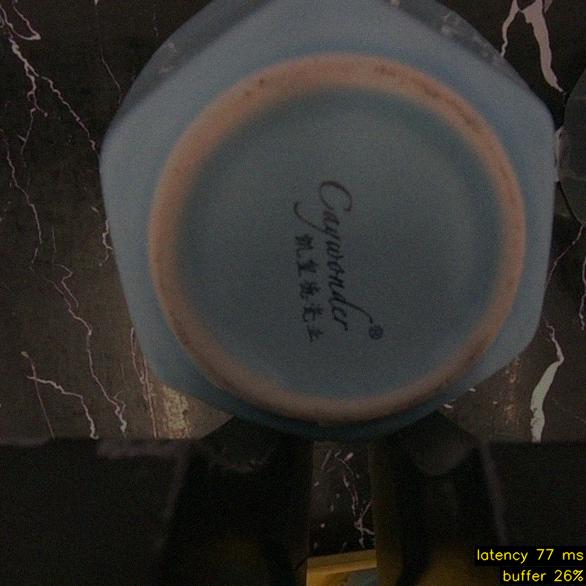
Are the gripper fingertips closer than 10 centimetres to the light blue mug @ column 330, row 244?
Yes.
